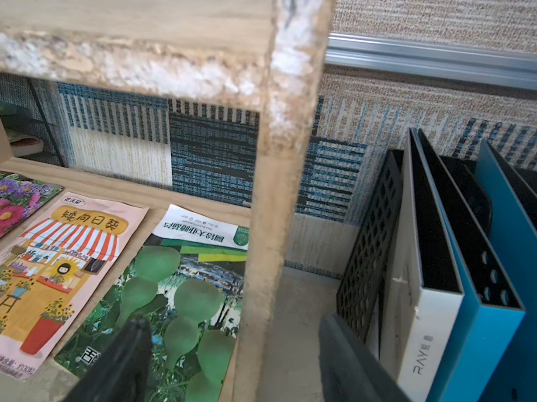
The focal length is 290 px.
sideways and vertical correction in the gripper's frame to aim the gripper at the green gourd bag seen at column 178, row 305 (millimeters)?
Left: 49 mm, down: 124 mm
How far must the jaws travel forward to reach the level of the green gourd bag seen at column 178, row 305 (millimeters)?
Roughly 113 mm
